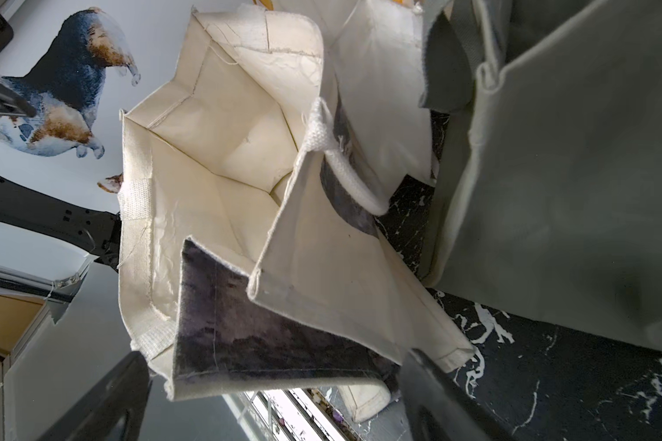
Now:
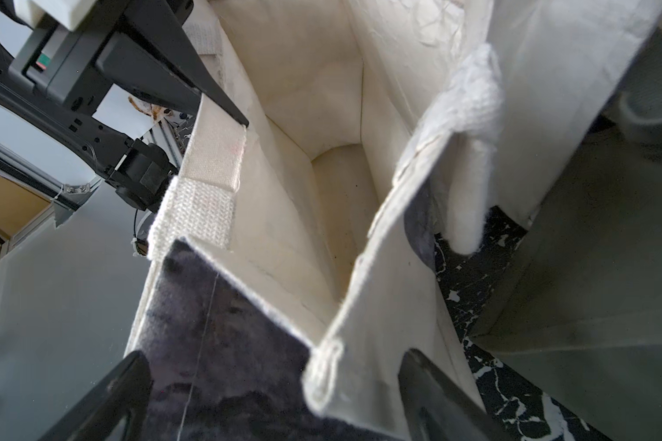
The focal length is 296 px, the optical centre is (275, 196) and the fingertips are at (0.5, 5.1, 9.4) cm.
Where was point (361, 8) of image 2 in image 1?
[262, 77]
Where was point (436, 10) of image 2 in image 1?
[313, 64]
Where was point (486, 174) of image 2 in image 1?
[343, 165]
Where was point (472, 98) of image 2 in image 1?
[312, 132]
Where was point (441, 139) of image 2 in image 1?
[302, 157]
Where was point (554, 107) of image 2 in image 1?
[408, 96]
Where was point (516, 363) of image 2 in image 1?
[451, 288]
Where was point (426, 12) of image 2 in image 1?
[307, 67]
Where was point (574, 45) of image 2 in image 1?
[398, 58]
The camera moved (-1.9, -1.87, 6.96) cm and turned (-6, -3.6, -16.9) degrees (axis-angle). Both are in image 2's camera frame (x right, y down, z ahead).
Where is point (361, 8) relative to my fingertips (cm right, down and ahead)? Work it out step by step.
Match in image 1: (262, 77)
Lens distortion: small
Without the rotation = (262, 77) rotated by (6, 3.6, 16.9) degrees = (322, 44)
Parallax in x = 322 - 361 = -39 px
Pixels from centre = 322 - 275 = 47 px
Depth = (focal length * move right - pixels from centre * move ahead) / parallax = (296 * (-1.9) - 47 * 6.96) / (-39) = (-562.4 - 327.12) / (-39) = -889.52 / (-39) = 22.8 cm
Right of the camera ~ 6.6 cm
Down from the camera ~ -13.5 cm
Offset = (right, down, depth) - fingertips = (6.6, -13.5, 22.8) - (0.5, 5.1, 9.4) = (6.1, -18.6, 13.4) cm
If I closed now, would that point be between the fingertips? no
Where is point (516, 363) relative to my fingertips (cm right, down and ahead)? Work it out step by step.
Match in image 1: (451, 288)
Lens distortion: small
Without the rotation = (451, 288) rotated by (6, 3.6, 16.9) degrees = (440, 307)
Parallax in x = 440 - 516 = -76 px
Pixels from centre = 440 - 275 = 165 px
Depth = (focal length * move right - pixels from centre * move ahead) / parallax = (296 * (-1.9) - 165 * 6.96) / (-76) = (-562.4 - 1148.4) / (-76) = -1710.8 / (-76) = 22.5 cm
Right of the camera ~ 18.4 cm
Down from the camera ~ 11.9 cm
Offset = (right, down, depth) - fingertips = (18.4, 11.9, 22.5) - (0.5, 5.1, 9.4) = (17.9, 6.8, 13.1) cm
If I closed now, would that point be between the fingertips? no
